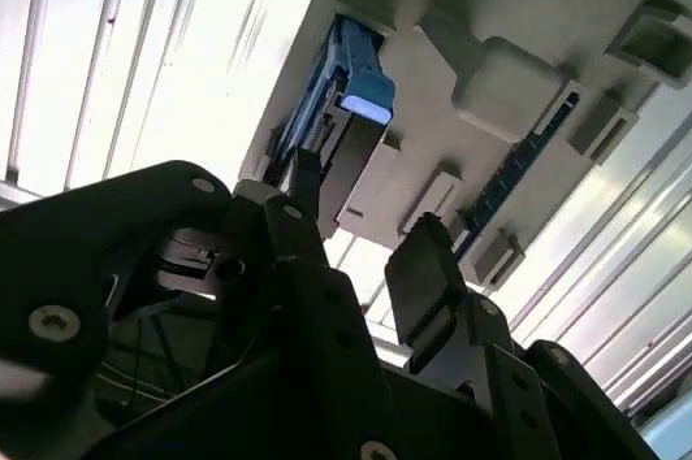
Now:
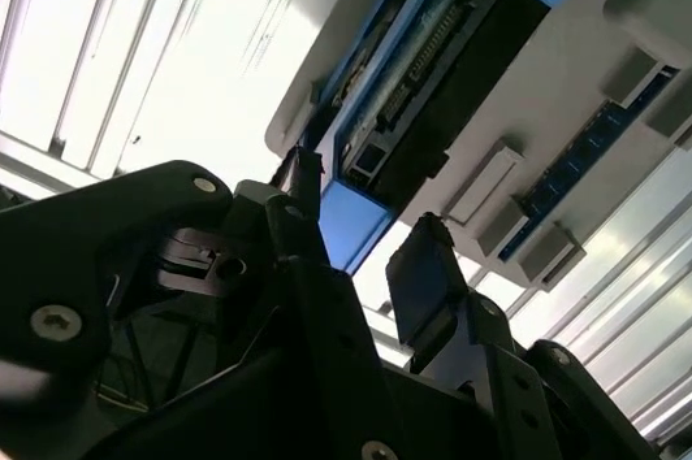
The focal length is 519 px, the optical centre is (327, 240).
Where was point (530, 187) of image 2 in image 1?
[472, 202]
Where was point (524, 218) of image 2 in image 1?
[466, 231]
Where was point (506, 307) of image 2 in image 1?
hidden
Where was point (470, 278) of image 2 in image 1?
hidden
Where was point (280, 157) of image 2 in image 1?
hidden
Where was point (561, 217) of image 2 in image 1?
[504, 225]
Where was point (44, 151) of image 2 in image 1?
hidden
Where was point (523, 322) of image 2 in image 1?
hidden
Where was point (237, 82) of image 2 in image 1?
[210, 133]
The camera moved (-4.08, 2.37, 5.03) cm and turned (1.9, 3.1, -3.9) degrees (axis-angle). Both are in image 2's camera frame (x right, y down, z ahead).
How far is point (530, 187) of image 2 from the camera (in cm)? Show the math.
In image 1: (472, 202)
Lens distortion: small
Corrected for the turn = (472, 202) rotated by (-1.9, -3.1, 3.9) degrees = (444, 229)
Parallax in x = 444 - 530 = -86 px
Pixels from centre = 444 - 327 = 117 px
Depth = (focal length × move right - pixels from centre × move ahead) / parallax = (519 × (-4.08) - 117 × 5.03) / (-86) = (-2117.52 - 588.51) / (-86) = -2706.03 / (-86) = 31.5 cm
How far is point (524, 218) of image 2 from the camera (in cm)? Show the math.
In image 1: (466, 231)
Lens distortion: small
Corrected for the turn = (466, 231) rotated by (-1.9, -3.1, 3.9) degrees = (436, 257)
Parallax in x = 436 - 524 = -88 px
Pixels from centre = 436 - 327 = 109 px
Depth = (focal length × move right - pixels from centre × move ahead) / parallax = (519 × (-4.08) - 109 × 5.03) / (-88) = (-2117.52 - 548.27) / (-88) = -2665.79 / (-88) = 30.3 cm
